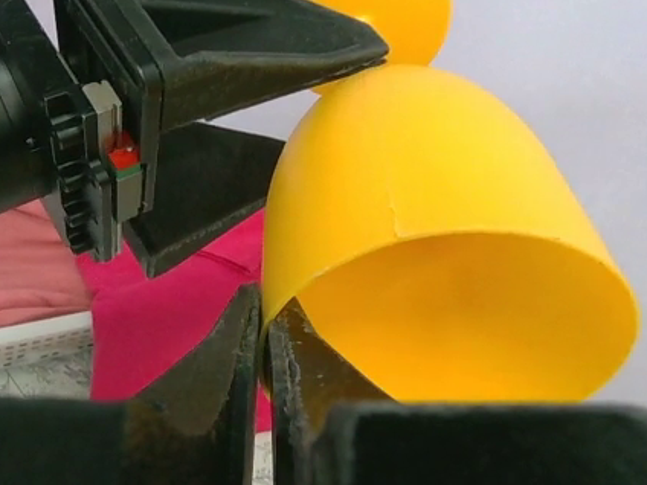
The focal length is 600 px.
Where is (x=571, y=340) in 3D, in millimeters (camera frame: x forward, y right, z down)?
(156, 62, 25)

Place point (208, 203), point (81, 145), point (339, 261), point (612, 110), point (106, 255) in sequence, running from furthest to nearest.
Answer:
point (612, 110)
point (208, 203)
point (106, 255)
point (81, 145)
point (339, 261)

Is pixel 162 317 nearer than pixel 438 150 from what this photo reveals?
No

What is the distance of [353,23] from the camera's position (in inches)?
6.90

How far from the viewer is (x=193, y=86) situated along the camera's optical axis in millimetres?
132

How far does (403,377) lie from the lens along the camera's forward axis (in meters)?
0.173

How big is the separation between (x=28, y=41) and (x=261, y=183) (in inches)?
4.02

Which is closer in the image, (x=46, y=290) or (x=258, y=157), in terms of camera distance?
(x=258, y=157)

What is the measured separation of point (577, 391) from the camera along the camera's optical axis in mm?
153

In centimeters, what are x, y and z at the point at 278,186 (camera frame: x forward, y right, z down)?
(15.3, -1.2, -1.4)

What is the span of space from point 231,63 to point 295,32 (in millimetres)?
36

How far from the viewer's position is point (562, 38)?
470 millimetres

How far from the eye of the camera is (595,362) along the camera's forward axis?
0.150 metres

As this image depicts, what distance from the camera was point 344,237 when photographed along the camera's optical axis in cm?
11.9

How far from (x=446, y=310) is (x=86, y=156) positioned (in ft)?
0.364

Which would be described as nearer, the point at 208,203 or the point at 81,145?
the point at 81,145

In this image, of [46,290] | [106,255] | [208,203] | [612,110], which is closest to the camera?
[106,255]

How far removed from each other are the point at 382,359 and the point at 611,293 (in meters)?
0.063

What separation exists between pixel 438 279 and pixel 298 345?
0.303 ft

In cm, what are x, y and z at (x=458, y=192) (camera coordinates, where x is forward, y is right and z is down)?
(12.1, 2.6, -1.0)

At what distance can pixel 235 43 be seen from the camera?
155 mm

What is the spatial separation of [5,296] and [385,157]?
0.458m

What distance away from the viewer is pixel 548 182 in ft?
0.445
